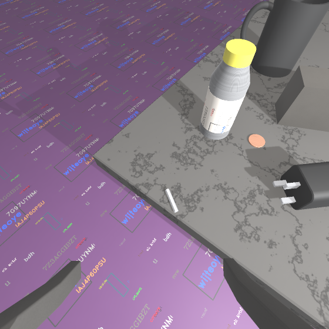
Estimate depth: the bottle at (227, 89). 22.2 centimeters
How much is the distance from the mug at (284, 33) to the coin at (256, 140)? 17.7 centimeters
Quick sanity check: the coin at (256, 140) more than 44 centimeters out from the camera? No
